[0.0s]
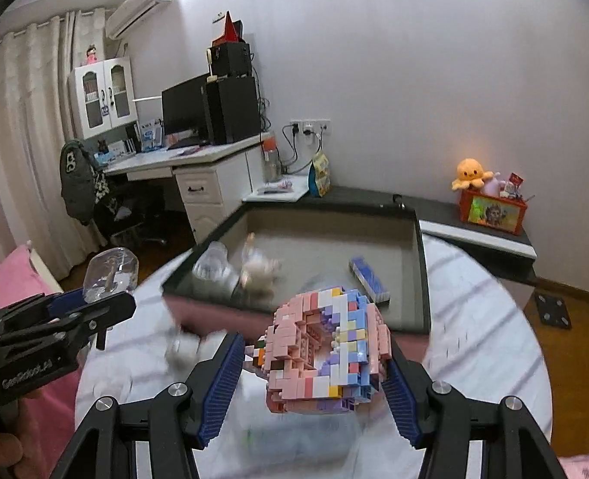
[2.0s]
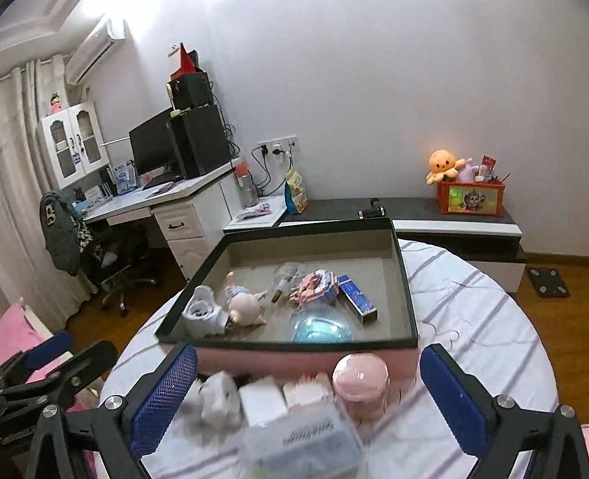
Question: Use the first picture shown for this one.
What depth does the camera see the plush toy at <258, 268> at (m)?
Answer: 0.310

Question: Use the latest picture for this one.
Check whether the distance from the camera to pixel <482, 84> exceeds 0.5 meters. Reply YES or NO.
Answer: YES

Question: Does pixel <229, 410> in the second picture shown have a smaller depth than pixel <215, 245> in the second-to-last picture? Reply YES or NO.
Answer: YES

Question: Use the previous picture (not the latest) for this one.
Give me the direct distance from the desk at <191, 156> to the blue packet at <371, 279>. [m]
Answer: 1.180

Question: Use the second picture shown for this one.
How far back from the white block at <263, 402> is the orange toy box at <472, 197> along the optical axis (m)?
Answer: 0.816

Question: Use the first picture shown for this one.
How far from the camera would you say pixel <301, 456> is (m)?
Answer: 0.153

